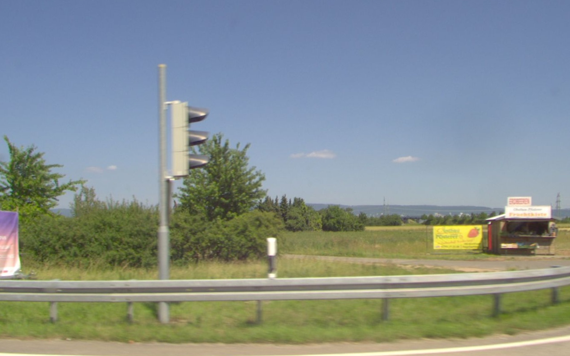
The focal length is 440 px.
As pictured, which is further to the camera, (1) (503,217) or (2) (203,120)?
(1) (503,217)

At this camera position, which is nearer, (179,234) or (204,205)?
(179,234)

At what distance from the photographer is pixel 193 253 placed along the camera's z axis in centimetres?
1899

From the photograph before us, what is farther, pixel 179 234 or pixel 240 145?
pixel 240 145

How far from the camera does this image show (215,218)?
2172cm

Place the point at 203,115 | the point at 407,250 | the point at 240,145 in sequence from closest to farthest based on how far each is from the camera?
1. the point at 203,115
2. the point at 240,145
3. the point at 407,250

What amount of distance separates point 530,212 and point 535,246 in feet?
6.63

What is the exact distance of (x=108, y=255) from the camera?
1845 centimetres

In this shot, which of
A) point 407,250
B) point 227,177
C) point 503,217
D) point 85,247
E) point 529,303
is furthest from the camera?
point 407,250

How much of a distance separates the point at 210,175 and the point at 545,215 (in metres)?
20.4

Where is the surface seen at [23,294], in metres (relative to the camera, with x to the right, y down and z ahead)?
(-3.94, 1.67, 6.42)

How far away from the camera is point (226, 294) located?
6.19 meters

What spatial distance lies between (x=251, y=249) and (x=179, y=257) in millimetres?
3280

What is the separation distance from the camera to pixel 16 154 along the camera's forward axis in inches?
827

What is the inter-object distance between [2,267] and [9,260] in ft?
0.87

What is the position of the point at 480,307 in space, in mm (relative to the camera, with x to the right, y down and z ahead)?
(3740, 2372, 8368)

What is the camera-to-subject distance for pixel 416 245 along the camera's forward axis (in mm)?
37581

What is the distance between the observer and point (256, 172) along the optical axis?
23022mm

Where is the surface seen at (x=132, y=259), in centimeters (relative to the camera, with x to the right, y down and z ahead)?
(-645, 332, 1831)

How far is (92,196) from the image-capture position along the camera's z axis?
31025 millimetres

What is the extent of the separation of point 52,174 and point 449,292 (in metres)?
20.8

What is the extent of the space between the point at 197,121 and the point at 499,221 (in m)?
25.9

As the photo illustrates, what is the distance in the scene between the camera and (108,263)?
60.4ft
